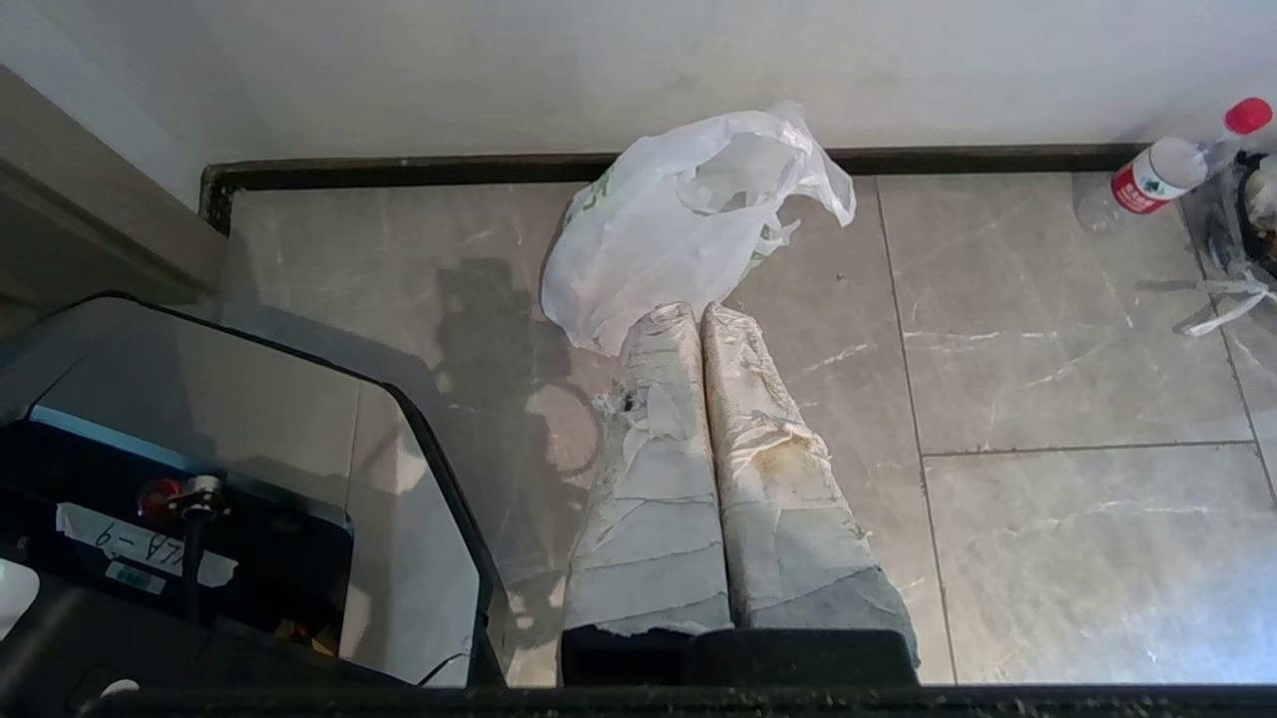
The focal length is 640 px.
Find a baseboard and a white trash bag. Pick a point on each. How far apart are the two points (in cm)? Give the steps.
Baseboard: pixel (986, 158), depth ≈ 83.0 cm
White trash bag: pixel (671, 225), depth ≈ 55.1 cm
Offset across the image ≈ 44.9 cm
Depth offset = 83.0 − 55.1 = 27.9 cm
Straight-line distance = √(offset across the image² + depth offset²) = √(44.9² + 27.9²) = 52.9 cm
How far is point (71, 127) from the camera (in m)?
0.56
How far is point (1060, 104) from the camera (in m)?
0.74
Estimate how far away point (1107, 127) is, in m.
0.79
